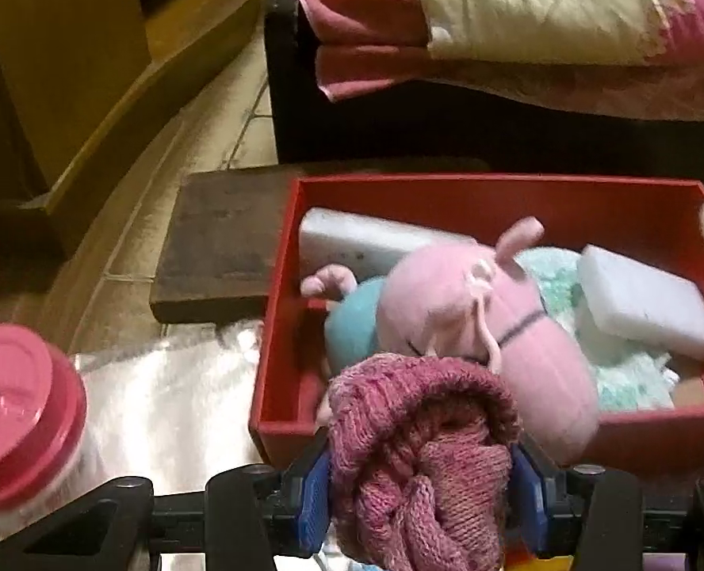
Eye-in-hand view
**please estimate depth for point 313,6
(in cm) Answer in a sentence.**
In this image, the depth of point 313,6 is roughly 42.3 centimeters.

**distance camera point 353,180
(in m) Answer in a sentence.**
Point 353,180 has a depth from the camera of 0.370 meters.

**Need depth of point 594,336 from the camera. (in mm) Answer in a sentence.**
In this image, the depth of point 594,336 is roughly 315 millimeters.

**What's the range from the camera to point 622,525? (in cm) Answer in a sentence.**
The distance from the camera to point 622,525 is 7.6 centimeters.

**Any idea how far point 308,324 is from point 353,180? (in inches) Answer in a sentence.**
Measured in 3D, the distance from point 308,324 to point 353,180 is 3.7 inches.

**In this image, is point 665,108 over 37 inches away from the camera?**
No.

